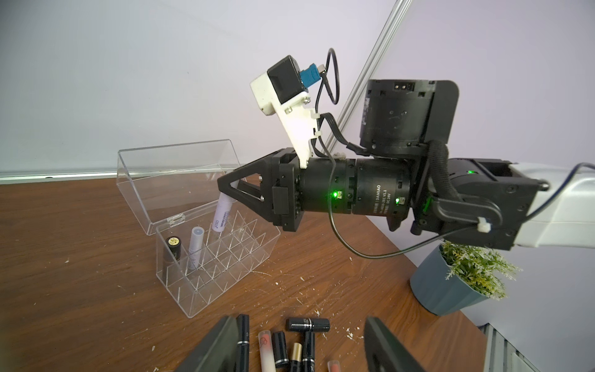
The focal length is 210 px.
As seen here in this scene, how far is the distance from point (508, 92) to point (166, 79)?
73.5 centimetres

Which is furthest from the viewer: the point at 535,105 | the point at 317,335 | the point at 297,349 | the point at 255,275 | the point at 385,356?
the point at 535,105

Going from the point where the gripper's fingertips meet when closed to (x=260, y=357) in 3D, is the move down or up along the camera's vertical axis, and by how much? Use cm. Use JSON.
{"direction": "down", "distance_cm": 15.1}

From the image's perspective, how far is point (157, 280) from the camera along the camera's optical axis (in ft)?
1.052

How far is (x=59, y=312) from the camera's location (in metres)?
0.253

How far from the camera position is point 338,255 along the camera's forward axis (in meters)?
0.521

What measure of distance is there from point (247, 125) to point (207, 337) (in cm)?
57.8

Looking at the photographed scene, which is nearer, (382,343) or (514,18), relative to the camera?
(382,343)

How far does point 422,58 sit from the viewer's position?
578 mm

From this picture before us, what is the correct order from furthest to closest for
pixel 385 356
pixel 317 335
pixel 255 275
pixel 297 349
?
pixel 255 275
pixel 317 335
pixel 297 349
pixel 385 356

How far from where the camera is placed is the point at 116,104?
0.389 m

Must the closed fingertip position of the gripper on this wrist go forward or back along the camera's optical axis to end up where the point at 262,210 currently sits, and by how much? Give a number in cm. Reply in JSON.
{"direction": "forward", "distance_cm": 13.2}

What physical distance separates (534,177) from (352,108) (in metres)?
0.638

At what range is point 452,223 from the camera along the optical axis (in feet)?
0.574

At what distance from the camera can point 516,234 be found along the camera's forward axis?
0.551 ft

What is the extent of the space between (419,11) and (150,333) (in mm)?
883

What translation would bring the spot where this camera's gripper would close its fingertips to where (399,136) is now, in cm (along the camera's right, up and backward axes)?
(8.5, 10.2, -8.0)

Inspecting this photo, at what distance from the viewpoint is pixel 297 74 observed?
0.615ft

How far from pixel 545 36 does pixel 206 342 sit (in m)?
0.738

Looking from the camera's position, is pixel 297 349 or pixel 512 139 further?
pixel 512 139

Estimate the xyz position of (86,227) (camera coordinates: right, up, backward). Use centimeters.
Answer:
(-33.9, -3.7, -33.4)

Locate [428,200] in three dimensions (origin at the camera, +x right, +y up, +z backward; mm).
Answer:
(113, 1, -181)

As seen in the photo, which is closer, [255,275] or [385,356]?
[385,356]

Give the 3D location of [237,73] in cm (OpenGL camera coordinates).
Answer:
(-13.9, 27.7, -48.0)

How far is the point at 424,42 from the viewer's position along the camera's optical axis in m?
0.572

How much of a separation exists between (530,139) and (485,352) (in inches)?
18.29

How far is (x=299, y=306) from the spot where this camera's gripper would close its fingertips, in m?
0.314
